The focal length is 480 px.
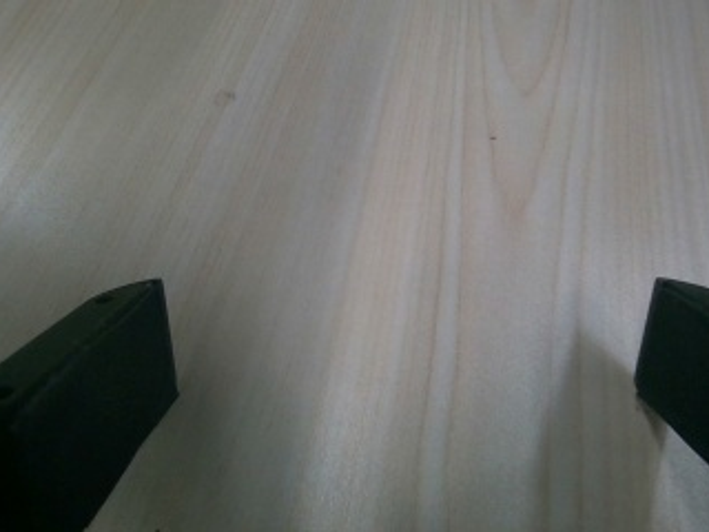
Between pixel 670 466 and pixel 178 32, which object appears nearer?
pixel 670 466

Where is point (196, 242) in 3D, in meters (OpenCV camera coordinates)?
(-0.037, -0.005, 0.113)

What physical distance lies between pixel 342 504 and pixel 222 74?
0.115 meters

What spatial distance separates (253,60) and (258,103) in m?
0.016

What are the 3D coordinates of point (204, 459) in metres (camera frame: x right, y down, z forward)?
(-0.029, 0.037, 0.092)

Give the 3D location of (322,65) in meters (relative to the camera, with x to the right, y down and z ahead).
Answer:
(-0.009, -0.057, 0.138)

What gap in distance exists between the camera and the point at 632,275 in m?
0.110

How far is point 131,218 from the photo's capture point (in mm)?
115

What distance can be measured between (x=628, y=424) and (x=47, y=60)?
17.5 centimetres

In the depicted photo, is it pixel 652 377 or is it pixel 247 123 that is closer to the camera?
pixel 652 377

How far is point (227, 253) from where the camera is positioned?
11.1 cm

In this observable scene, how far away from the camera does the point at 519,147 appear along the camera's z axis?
0.411 feet

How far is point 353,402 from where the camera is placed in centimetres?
9.7

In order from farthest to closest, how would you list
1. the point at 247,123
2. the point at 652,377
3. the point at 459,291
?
the point at 247,123, the point at 459,291, the point at 652,377

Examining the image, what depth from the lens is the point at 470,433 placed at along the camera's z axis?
0.095m

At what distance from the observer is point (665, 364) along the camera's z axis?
0.258ft

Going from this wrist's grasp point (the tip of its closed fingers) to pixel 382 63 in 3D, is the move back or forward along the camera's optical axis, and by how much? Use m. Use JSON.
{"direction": "forward", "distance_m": 0.025}

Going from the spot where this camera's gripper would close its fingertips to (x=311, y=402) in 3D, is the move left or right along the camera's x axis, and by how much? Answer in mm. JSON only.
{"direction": "left", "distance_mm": 19}

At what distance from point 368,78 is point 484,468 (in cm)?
10.4

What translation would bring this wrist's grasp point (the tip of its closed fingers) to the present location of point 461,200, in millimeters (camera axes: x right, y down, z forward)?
(16, -24, 5)

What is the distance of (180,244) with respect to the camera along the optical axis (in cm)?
11.2

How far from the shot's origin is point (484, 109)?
13.1cm

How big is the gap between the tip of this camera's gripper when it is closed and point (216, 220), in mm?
47

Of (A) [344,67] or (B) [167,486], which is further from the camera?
(A) [344,67]

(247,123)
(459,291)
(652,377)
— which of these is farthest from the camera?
(247,123)

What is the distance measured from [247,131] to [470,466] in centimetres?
9.6

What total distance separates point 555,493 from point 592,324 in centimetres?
3.6
